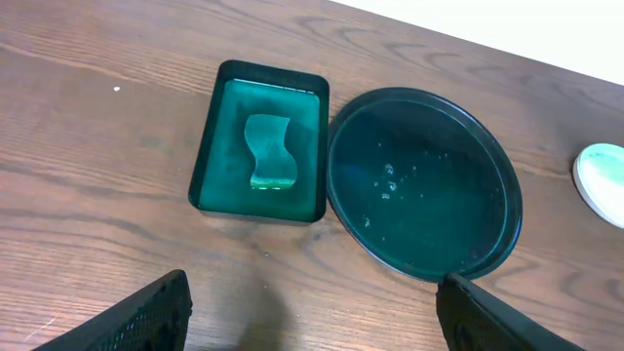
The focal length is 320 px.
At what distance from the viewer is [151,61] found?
537mm

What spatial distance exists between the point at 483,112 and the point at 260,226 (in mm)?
519

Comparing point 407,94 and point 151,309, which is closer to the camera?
point 151,309

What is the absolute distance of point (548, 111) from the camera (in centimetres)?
70.9

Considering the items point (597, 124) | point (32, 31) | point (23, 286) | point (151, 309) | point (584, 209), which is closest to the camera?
point (151, 309)

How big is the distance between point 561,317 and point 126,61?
32.16 inches

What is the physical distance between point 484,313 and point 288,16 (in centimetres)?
69.8

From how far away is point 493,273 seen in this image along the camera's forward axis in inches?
19.75

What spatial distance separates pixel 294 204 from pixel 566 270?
0.479 metres

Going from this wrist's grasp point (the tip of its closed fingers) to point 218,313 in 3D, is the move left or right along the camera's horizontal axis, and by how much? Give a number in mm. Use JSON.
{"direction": "left", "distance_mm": 120}

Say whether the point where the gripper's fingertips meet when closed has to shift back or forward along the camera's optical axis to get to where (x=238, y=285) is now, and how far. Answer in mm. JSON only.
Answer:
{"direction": "forward", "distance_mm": 319}

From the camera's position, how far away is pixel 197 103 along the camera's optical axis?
520 millimetres

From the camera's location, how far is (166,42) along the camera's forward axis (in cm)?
56.2

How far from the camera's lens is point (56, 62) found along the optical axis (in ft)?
1.633

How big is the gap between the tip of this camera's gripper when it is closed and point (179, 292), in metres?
0.038

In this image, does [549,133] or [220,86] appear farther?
[549,133]

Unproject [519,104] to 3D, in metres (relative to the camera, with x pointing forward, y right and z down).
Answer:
(0.696, 0.452, -0.158)

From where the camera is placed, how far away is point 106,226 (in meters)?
0.411

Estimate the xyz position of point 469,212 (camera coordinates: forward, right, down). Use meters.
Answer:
(0.535, 0.261, 0.061)

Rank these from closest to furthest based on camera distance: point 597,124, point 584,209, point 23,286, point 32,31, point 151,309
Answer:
point 151,309 < point 23,286 < point 32,31 < point 584,209 < point 597,124

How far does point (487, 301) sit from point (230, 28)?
0.654 metres

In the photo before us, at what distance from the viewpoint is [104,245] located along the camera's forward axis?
40.1 centimetres

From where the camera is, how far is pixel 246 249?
1.431 feet

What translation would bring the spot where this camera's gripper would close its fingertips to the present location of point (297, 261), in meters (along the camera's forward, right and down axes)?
(0.349, -0.023, 0.087)

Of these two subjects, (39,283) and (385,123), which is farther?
(385,123)

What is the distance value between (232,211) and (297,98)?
9.14 inches

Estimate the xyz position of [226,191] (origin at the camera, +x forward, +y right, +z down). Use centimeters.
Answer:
(46.1, -12.9, 2.3)
